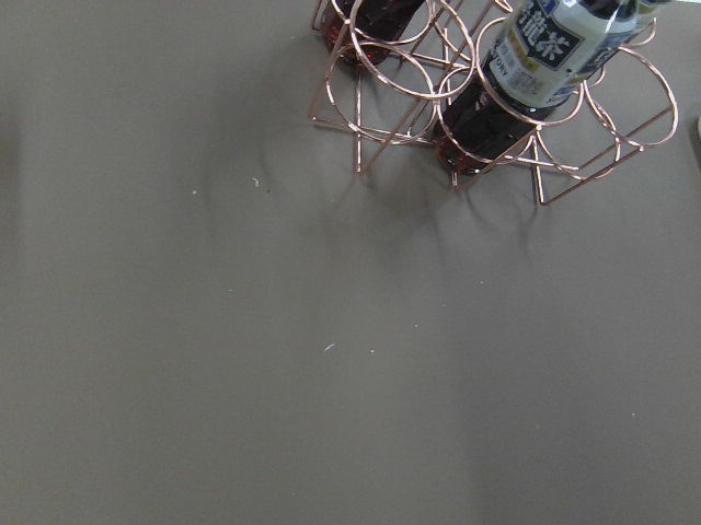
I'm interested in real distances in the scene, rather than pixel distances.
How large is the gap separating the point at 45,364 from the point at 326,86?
0.964 feet

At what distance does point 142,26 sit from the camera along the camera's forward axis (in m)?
0.392

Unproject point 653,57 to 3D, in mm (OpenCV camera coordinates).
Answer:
(344, -237, 577)

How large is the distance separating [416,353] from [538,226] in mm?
172

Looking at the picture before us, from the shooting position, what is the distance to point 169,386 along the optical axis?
332 mm

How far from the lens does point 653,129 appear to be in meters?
0.546

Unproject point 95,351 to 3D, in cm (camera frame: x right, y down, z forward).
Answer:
(-16.2, 5.5, 32.4)

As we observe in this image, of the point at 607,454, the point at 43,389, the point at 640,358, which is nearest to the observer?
the point at 43,389

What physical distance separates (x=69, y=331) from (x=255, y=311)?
118 millimetres

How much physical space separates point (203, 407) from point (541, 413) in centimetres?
26.5

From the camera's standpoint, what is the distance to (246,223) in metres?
0.378

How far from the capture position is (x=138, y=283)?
1.124 ft

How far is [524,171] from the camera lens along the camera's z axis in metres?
0.474

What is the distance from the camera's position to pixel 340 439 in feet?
1.174

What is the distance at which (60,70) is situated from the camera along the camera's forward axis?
1.194ft

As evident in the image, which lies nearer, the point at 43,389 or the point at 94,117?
the point at 43,389

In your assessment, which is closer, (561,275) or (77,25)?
(77,25)

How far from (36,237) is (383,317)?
0.804ft

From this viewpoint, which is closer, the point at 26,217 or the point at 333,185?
the point at 26,217

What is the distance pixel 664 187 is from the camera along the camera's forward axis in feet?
1.731

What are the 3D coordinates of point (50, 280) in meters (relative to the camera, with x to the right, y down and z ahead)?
(-0.193, 0.010, 0.327)

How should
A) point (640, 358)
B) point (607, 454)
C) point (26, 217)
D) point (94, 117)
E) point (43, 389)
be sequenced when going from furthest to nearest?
point (640, 358) > point (607, 454) > point (94, 117) > point (26, 217) > point (43, 389)

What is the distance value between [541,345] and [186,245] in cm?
29.7
